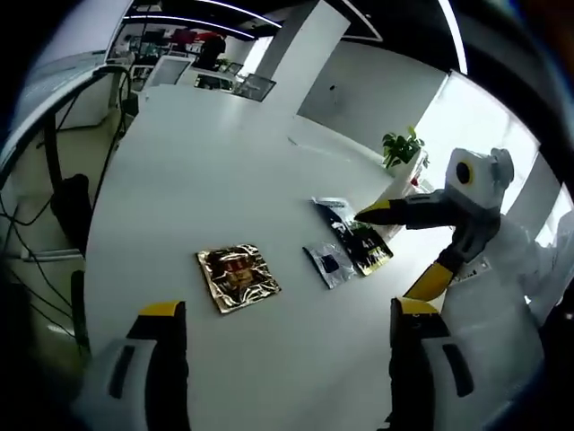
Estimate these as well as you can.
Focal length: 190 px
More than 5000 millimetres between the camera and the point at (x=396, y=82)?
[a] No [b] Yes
[a]
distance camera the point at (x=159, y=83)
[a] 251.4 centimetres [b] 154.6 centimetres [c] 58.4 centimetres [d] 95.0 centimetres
[d]
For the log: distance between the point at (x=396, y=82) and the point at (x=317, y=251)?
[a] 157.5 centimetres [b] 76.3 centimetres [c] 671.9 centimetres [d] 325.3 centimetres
[d]
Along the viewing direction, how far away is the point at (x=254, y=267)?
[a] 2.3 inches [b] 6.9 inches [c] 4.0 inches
[b]
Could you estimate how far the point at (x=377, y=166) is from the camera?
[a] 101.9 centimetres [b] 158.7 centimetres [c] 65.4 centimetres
[a]
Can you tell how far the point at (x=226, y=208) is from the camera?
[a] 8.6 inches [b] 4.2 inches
[a]
